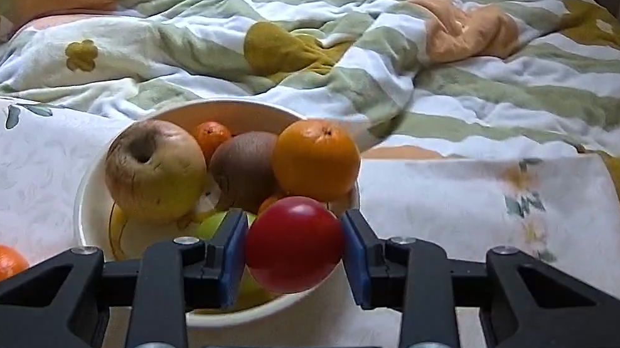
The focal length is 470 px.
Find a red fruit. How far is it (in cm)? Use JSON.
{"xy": [294, 244], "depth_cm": 12.5}
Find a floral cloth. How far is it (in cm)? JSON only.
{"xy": [473, 200], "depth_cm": 34.1}
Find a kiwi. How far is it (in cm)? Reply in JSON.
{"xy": [244, 163], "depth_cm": 31.6}
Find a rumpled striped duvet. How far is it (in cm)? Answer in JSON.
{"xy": [222, 25], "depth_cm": 79.0}
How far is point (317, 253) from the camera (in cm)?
12.6
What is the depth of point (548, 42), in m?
0.817
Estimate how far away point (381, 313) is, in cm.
27.4
